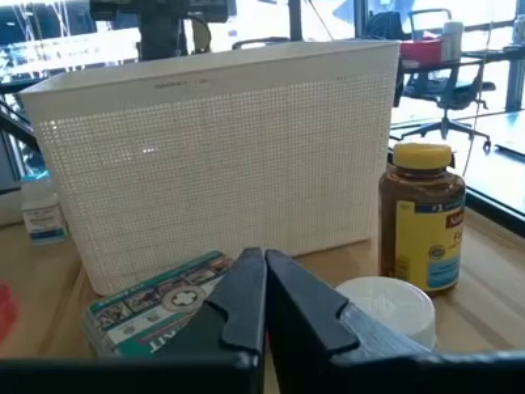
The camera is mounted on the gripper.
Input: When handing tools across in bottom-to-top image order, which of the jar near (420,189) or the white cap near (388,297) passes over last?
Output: the jar
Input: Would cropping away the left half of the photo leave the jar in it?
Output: yes
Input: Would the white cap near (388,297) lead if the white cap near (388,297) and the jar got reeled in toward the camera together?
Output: yes
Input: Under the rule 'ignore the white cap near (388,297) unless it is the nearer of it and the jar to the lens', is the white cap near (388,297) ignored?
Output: no
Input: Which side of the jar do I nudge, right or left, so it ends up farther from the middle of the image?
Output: left
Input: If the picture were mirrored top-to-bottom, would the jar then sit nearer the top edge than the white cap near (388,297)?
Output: no
